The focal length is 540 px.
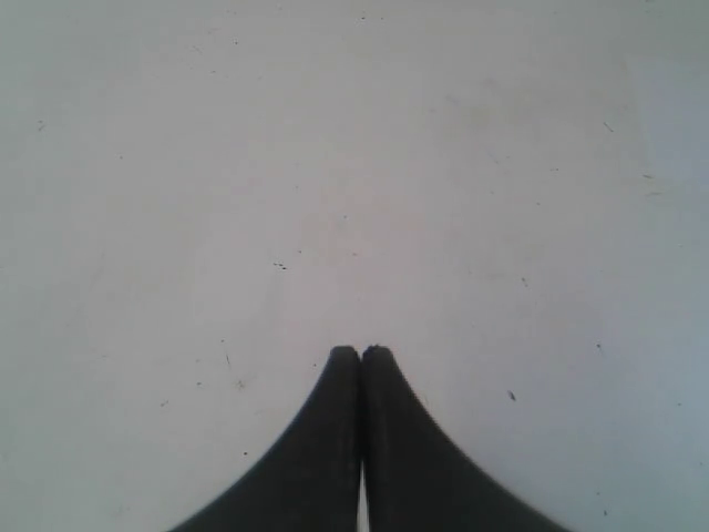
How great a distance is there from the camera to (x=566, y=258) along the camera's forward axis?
327mm

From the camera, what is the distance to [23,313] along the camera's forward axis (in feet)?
0.98

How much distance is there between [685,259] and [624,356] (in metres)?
0.09

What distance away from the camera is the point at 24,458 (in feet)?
0.80

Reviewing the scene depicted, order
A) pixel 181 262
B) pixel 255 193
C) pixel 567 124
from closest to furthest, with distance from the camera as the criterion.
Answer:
pixel 181 262 → pixel 255 193 → pixel 567 124

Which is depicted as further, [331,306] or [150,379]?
[331,306]

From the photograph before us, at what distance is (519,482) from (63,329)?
23.8cm

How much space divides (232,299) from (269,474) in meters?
0.24

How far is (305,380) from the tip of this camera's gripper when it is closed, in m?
0.15

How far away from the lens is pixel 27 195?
0.37 m

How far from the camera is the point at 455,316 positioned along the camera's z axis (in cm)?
29.5

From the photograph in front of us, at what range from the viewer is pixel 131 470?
237 mm

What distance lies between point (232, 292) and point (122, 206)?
114mm

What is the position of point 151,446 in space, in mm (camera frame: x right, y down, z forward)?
(-90, 91, 245)

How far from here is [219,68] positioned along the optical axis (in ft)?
1.67

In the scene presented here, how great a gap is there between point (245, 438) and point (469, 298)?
13.9cm

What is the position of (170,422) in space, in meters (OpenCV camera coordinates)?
(-0.084, 0.083, 0.253)

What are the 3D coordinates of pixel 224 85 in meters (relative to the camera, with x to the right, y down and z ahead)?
(-0.113, -0.138, 0.484)

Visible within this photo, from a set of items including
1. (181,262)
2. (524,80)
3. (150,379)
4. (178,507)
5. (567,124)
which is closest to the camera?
(178,507)

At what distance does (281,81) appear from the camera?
0.49 metres

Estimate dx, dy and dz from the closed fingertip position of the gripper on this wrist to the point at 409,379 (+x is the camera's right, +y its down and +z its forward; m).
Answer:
(0.026, 0.036, 0.148)

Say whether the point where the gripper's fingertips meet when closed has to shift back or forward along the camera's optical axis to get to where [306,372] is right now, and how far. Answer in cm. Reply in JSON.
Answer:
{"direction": "forward", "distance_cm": 15.0}

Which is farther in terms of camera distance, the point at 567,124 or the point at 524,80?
the point at 524,80

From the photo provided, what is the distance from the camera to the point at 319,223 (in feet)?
1.15

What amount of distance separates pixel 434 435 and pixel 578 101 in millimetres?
441

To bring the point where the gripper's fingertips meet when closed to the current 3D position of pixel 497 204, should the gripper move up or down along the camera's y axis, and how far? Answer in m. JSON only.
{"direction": "up", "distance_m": 0.057}

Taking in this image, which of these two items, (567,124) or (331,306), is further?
(567,124)
